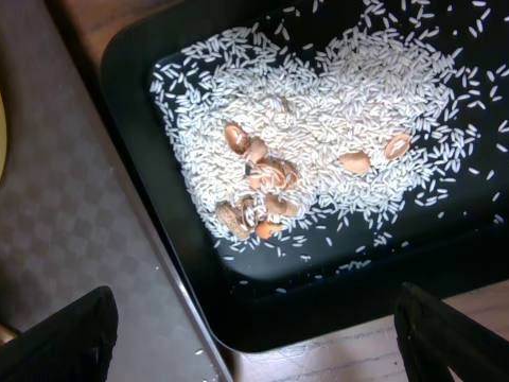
Question: The black tray near (x=468, y=253), left of the hand or right of it? Tell me briefly.
Answer: Relative to the end effector, the black tray near (x=468, y=253) falls on the right.

Question: would 0.15 m of forward travel leave the gripper short of the black tray near (x=468, y=253)
Answer: no

